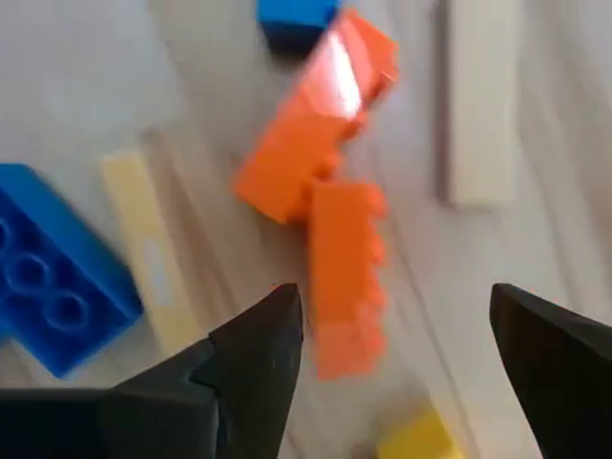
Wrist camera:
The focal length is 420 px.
The photo shows the blue brick seen at <32, 274>, relative to the tan bar, on the left.
Vertical direction in the photo, the tan bar to the blue brick seen at <32, 274>: down.
